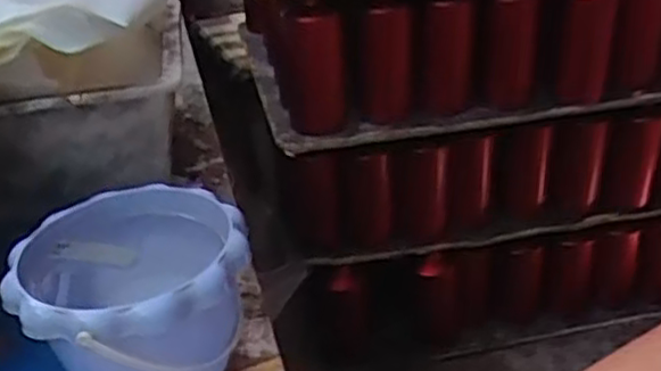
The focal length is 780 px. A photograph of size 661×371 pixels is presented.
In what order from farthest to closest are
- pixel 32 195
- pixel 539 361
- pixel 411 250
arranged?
pixel 539 361 > pixel 411 250 > pixel 32 195

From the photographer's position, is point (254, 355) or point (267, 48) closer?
point (254, 355)

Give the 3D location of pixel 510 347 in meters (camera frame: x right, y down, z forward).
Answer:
(0.327, 0.295, 1.413)

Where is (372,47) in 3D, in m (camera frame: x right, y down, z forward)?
(0.062, -0.205, 1.159)

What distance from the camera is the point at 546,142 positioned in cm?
125.3

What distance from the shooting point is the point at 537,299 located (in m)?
1.426

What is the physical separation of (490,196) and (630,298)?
358 millimetres

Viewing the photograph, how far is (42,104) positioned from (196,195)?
0.668 feet

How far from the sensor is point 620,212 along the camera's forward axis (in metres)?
1.336

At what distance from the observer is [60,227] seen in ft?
1.806

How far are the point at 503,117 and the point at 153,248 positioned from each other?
27.77 inches

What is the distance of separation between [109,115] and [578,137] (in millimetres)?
861

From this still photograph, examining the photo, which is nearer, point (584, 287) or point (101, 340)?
point (101, 340)

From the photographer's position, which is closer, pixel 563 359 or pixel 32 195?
pixel 32 195

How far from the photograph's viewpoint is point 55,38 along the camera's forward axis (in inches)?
24.91

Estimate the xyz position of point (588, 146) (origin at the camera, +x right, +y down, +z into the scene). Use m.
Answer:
(0.449, -0.068, 1.356)

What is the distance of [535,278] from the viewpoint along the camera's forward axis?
139.3 centimetres

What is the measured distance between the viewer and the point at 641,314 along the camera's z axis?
149.1 cm

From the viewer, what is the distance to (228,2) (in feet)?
9.438

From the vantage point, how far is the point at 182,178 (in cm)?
82.1

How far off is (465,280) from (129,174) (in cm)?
76.0

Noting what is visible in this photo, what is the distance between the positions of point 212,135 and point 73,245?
1.188 feet

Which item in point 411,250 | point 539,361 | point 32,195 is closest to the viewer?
point 32,195
